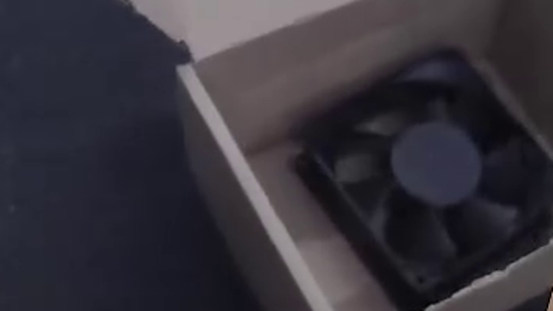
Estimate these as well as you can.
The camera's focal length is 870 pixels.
Operator: the dark fan at pixel [420, 166] how wide
(in centimeters) No need to be exact. Say it as you would aloud.
Robot: Nine centimetres.
